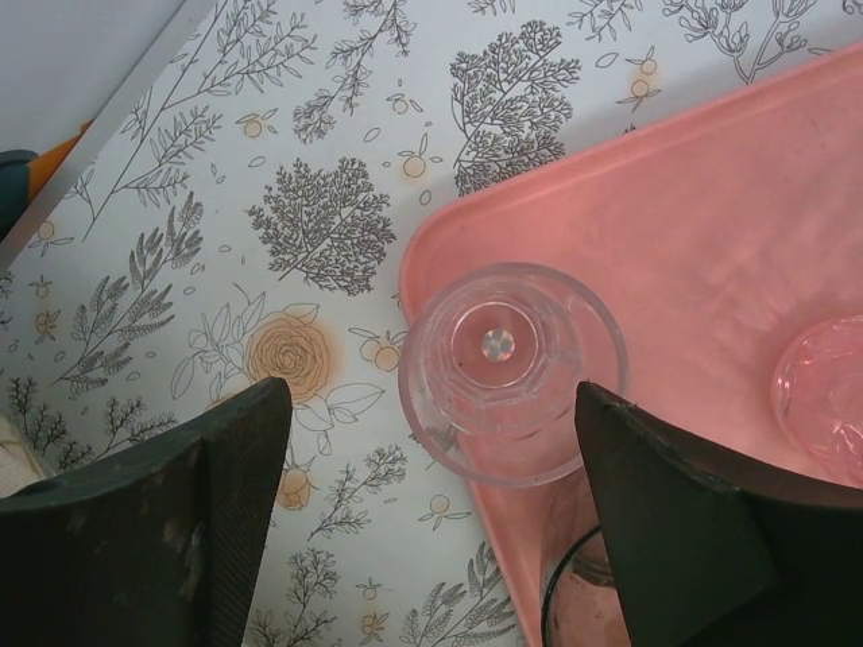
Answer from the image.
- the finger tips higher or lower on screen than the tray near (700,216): Lower
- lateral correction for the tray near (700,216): Right
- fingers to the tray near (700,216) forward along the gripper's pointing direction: 0.09m
